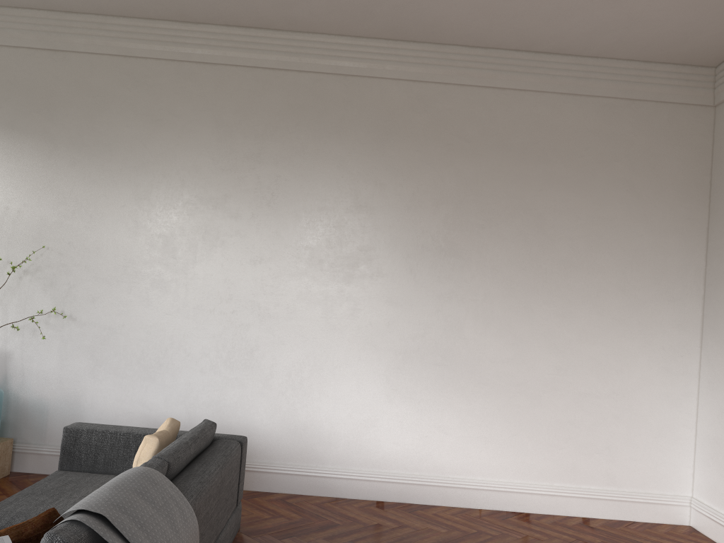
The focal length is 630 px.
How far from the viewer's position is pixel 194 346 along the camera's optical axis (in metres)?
5.40

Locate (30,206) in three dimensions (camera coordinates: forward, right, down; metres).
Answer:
(5.44, -2.88, -0.69)

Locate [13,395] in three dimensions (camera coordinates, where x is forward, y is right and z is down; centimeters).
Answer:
(537, -298, 95)

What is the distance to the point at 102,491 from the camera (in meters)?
2.48

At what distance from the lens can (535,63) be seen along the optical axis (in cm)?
551

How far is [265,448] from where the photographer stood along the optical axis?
5.37 meters

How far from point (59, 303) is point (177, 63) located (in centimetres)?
232

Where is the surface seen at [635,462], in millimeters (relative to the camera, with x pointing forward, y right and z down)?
(5405, 2356, 1525)

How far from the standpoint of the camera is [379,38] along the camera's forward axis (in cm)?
551

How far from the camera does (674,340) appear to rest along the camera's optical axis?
17.9 ft

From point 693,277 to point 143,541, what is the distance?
4961 millimetres

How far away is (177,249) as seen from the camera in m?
5.44

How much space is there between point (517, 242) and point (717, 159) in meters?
1.87

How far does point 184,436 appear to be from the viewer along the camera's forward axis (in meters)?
3.67

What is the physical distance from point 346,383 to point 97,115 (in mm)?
3189

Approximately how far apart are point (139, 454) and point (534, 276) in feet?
11.5

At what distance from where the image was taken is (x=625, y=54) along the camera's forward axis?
5.43 m

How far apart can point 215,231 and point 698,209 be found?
13.9 feet
